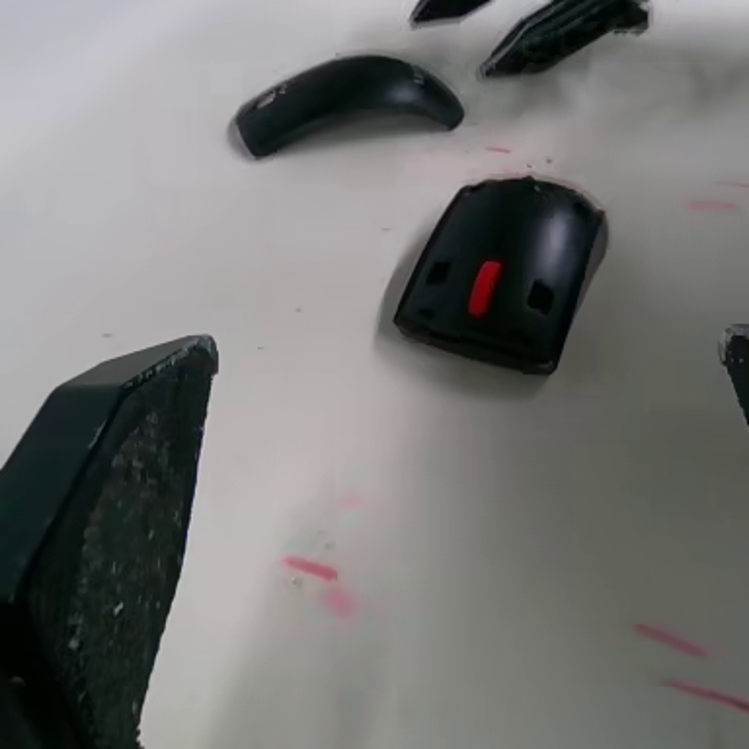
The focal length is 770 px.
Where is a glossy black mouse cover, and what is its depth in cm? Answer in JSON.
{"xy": [512, 252], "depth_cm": 26.2}
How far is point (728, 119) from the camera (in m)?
0.38
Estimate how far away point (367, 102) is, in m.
0.37
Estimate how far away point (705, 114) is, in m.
0.38
